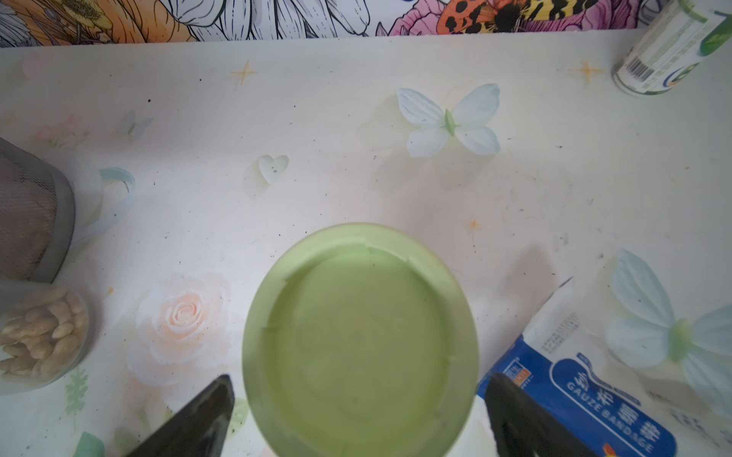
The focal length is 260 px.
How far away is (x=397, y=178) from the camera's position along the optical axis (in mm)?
250

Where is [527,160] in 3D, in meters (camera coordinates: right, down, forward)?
(0.157, -0.068, 0.239)

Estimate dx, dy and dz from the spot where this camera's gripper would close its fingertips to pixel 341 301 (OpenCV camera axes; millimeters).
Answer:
(-7, -29, 0)

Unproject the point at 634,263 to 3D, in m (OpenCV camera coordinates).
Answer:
(0.219, 0.018, 0.204)

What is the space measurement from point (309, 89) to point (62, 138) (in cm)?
31.9

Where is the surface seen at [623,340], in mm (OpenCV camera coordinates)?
(197, 70, 190)

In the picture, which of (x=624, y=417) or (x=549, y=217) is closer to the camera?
(x=624, y=417)

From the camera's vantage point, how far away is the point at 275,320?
9.5cm

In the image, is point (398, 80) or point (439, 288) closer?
point (439, 288)

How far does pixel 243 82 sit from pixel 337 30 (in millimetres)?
131

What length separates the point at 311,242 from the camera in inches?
3.86

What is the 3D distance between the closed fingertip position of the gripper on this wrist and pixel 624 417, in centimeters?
17.0

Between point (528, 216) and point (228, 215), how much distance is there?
28.4 centimetres

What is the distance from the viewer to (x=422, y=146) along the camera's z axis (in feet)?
0.843

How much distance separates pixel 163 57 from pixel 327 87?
0.236 metres

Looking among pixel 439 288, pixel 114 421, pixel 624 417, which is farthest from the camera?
pixel 114 421

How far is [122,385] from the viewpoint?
0.227 m

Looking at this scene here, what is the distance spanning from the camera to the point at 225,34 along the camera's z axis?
1.108ft

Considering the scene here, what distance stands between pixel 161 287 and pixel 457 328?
0.279m

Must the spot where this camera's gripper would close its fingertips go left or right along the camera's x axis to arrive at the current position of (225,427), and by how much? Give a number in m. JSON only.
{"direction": "left", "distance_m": 0.046}

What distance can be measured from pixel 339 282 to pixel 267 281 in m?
0.027

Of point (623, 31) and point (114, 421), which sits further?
point (623, 31)

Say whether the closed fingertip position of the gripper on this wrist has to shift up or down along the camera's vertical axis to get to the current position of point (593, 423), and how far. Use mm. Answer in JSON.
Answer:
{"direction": "down", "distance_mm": 52}

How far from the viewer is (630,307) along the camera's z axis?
0.641ft

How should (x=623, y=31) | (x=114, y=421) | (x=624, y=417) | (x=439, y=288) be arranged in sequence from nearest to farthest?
(x=439, y=288) → (x=624, y=417) → (x=114, y=421) → (x=623, y=31)

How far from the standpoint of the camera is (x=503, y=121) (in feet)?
0.832

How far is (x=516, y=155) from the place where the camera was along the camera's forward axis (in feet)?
0.793
